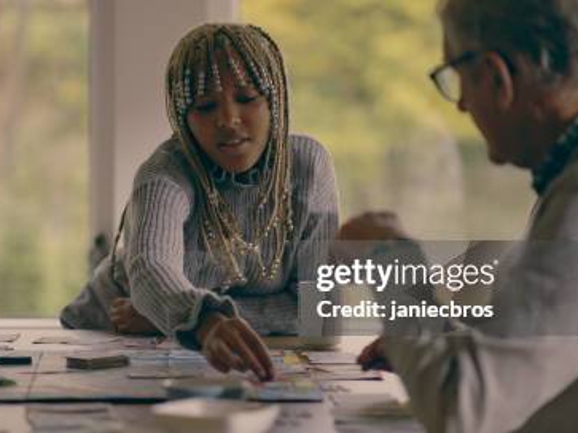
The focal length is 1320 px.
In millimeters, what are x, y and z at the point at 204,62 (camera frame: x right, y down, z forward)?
(-169, -308, 2633)

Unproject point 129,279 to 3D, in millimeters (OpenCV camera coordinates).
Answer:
(-296, 117, 2444)

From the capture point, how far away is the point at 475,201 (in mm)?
3741

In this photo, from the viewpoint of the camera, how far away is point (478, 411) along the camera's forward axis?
1.58m

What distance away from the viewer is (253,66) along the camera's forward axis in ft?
8.72

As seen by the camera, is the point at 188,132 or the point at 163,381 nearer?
the point at 163,381

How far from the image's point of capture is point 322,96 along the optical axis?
3683mm

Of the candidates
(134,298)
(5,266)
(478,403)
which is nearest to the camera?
(478,403)

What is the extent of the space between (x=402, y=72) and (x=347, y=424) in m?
2.07

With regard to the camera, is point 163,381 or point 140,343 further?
point 140,343

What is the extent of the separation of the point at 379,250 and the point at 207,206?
2.58 feet

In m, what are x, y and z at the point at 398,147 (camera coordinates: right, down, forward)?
(0.31, -0.19, 3.70)

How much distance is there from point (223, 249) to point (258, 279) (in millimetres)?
96

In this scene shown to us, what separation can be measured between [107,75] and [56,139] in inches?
9.7

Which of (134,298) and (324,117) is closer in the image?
(134,298)

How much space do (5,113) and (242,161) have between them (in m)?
1.22

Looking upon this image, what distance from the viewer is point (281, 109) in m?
2.73

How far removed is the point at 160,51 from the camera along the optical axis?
3468 millimetres

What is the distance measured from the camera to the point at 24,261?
3.69 m

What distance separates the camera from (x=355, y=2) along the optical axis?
3670 mm

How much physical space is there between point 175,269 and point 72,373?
395mm

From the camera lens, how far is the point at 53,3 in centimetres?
358

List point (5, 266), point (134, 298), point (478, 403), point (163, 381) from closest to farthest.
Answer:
point (478, 403) → point (163, 381) → point (134, 298) → point (5, 266)
